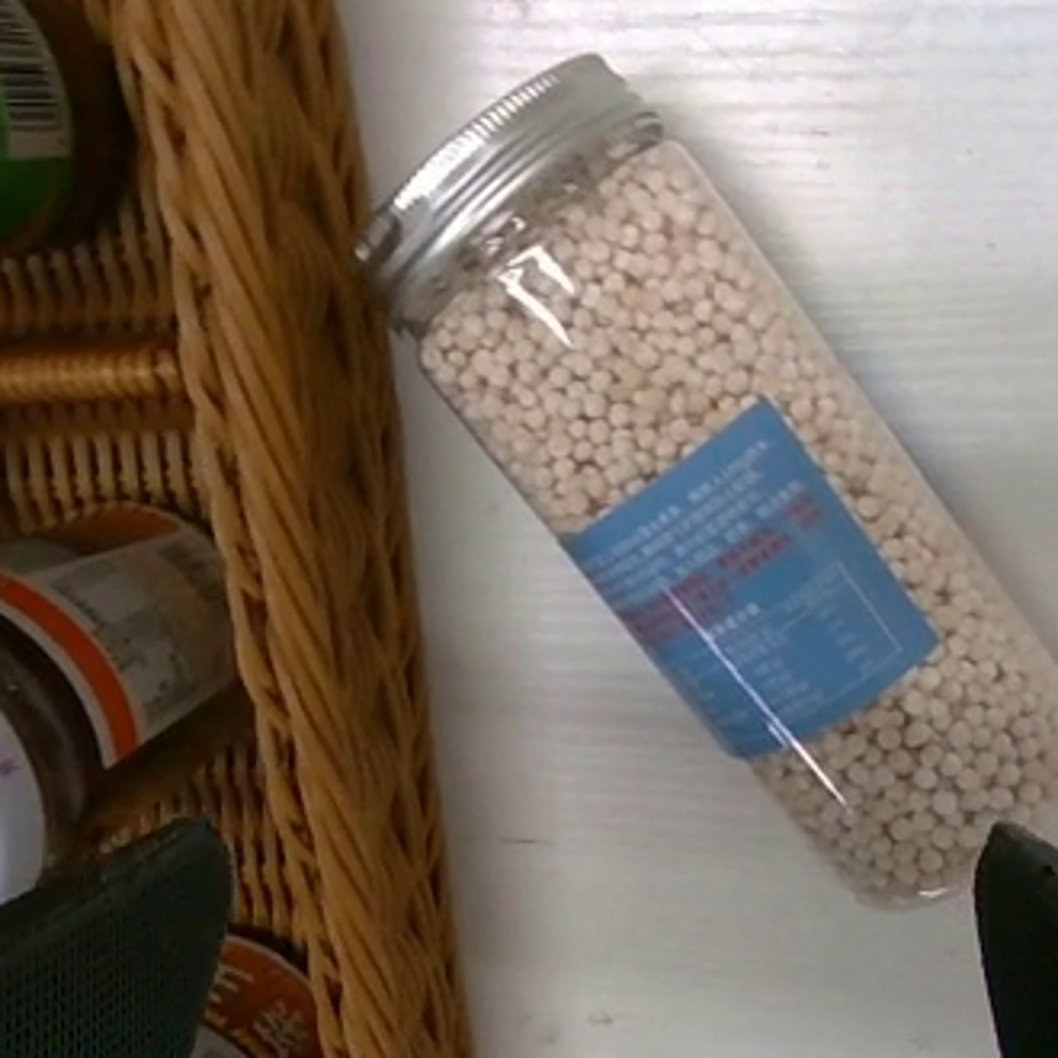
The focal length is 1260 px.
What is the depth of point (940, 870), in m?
0.219
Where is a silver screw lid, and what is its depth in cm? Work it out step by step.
Location: (575, 107)
Edges: (373, 277), (623, 82)
Span in pixels = √((623 - 373)² + (277 - 82)²) = 317 px
Actual span ≈ 5.0 cm
Distance from the camera = focal length × actual span / span in pixels = 1260 × 5.0 / 317 = 19.9 cm
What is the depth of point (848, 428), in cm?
20.8
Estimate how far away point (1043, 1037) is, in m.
0.123
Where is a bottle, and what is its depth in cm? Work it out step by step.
Location: (597, 315)
Edges: (600, 592), (860, 393)
Span in pixels = √((860 - 600)² + (592 - 393)²) = 327 px
Actual span ≈ 5.5 cm
Distance from the camera = focal length × actual span / span in pixels = 1260 × 5.5 / 327 = 21.2 cm
